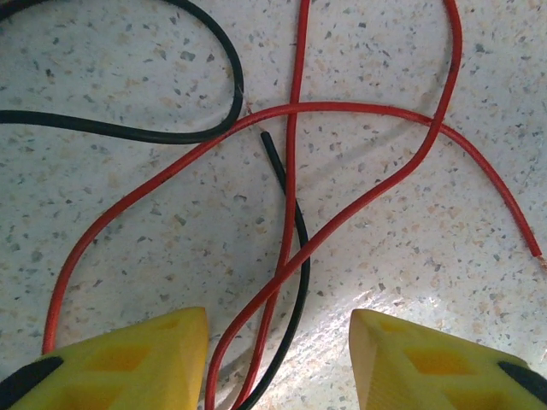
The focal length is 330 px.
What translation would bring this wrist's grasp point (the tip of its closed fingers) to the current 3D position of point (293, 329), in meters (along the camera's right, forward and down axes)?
(0.006, 0.026, 0.010)

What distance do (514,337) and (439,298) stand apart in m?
0.038

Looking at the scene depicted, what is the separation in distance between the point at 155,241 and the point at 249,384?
61 millimetres

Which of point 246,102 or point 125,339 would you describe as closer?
point 125,339

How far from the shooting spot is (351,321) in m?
0.091

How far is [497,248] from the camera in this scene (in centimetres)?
13.2

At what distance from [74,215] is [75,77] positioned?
0.149 feet

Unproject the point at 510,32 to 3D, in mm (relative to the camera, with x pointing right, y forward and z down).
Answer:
(94, 130, -68)

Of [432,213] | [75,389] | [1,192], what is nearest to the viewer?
[75,389]

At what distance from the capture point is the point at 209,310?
0.117m

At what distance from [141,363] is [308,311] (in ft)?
0.233

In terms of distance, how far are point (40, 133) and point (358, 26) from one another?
0.380 feet

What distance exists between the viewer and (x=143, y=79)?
0.111m

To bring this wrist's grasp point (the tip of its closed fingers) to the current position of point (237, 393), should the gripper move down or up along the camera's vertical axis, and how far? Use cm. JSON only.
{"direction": "down", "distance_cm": 3.4}

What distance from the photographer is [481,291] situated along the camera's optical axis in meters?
0.132

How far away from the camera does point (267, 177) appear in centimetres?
11.8

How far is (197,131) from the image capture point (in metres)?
0.114

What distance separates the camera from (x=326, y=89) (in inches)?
4.73

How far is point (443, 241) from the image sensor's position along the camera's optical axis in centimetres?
12.9

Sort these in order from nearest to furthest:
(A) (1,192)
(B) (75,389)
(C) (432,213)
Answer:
(B) (75,389), (A) (1,192), (C) (432,213)

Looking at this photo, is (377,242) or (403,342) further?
(377,242)

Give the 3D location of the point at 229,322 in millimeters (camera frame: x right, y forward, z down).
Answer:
(-16, 118, 42)

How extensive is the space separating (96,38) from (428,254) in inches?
5.56

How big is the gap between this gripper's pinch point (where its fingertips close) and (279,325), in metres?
0.029

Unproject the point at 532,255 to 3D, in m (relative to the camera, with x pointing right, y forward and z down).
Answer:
(0.106, 0.135, 0.021)

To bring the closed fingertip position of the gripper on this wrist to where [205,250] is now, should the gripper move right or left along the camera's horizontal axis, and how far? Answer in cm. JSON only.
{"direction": "left", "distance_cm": 2.5}
